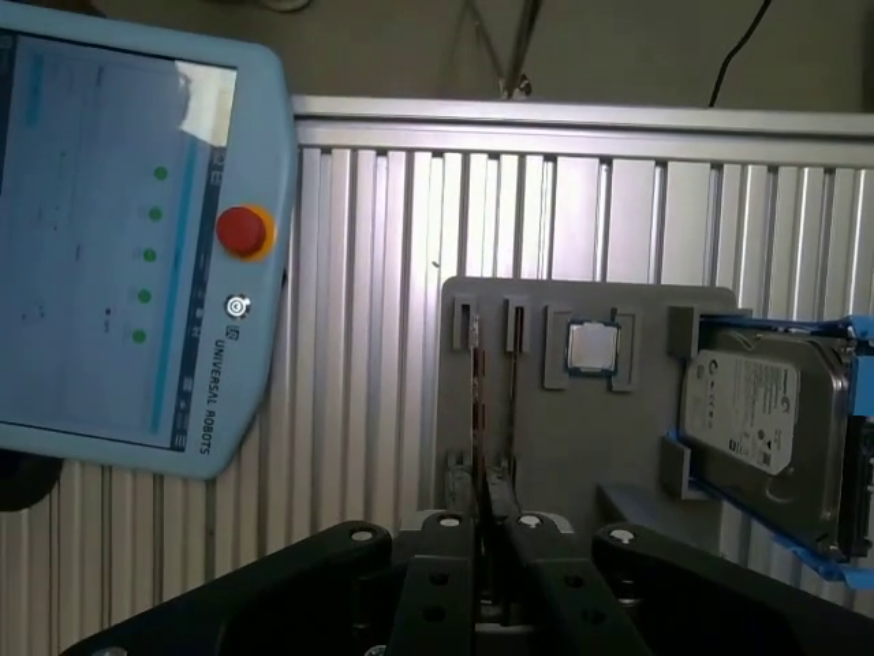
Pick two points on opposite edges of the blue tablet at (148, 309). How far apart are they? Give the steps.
True span ≈ 29.5 cm
Edges: (148, 28), (148, 469)
Apparent span = 469 − 28 = 441 px
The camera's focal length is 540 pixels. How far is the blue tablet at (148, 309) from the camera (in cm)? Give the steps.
Distance = focal length × true span / apparent span = 540 × 29.5 / 441 = 36.1 cm
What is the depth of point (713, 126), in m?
0.377
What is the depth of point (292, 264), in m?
0.391
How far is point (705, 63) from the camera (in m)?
1.054
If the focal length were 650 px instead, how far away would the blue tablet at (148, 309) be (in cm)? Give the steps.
Distance = focal length × true span / apparent span = 650 × 29.5 / 441 = 43.5 cm
